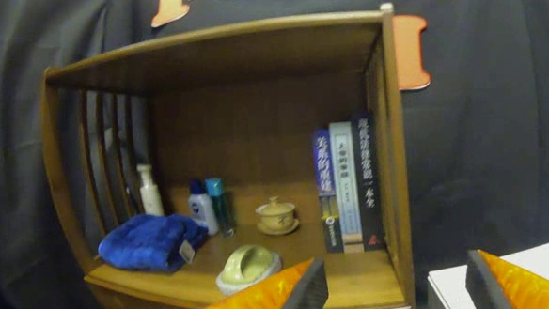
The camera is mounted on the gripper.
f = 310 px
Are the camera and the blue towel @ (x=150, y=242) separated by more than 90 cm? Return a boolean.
False
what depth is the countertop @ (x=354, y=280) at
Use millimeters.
About 412 mm.
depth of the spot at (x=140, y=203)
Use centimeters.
69.0 cm from the camera.
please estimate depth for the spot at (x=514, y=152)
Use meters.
About 0.849 m from the camera.
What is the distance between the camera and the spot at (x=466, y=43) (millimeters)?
The camera is 849 mm from the spot at (x=466, y=43).
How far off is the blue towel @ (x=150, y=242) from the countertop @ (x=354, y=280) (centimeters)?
Looks like 37.0 cm.
